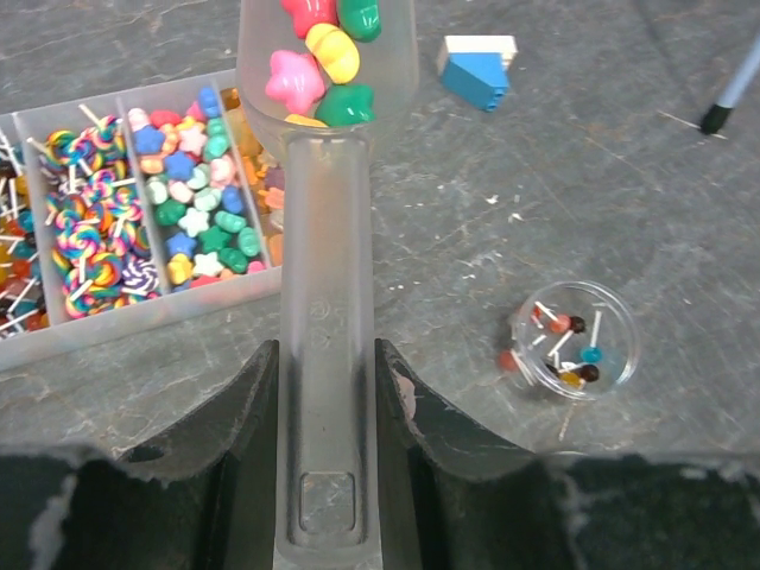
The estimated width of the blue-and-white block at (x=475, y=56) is 6 centimeters.
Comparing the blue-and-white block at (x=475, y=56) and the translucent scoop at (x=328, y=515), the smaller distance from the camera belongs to the translucent scoop.
